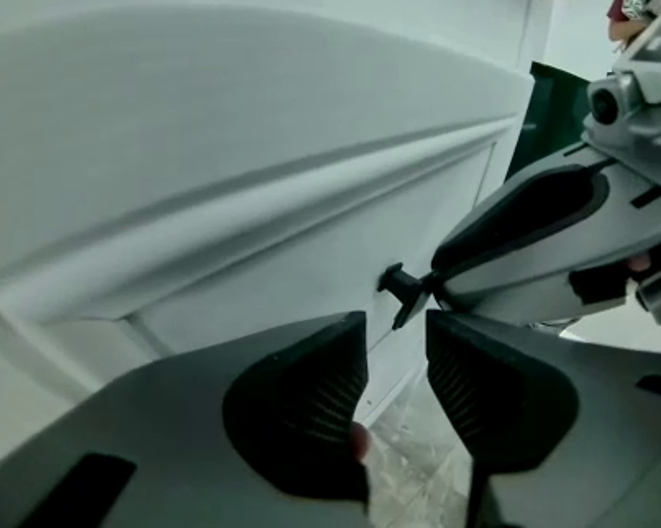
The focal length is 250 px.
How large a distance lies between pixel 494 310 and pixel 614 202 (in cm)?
6.6

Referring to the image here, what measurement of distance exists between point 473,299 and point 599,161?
93mm

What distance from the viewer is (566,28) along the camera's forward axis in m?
0.947

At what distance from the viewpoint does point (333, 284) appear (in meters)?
0.100

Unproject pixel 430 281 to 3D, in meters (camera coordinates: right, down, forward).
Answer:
(0.045, 0.009, 0.110)

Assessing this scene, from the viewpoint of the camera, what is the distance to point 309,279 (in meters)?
0.090

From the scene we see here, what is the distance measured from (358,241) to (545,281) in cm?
7.2

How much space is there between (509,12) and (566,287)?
0.535 ft

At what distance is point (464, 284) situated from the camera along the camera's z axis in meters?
0.094

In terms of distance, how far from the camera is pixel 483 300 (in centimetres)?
8.9

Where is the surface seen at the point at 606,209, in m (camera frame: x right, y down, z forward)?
(0.101, -0.014, 0.054)

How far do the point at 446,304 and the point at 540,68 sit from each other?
1.136ft

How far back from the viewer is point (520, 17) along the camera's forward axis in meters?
0.077

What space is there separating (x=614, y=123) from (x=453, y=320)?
12.0cm

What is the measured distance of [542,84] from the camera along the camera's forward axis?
187mm

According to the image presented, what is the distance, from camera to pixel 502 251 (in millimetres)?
84

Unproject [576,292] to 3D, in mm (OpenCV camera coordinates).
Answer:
(85, 17, 63)

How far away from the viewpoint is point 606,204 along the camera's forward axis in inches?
2.16
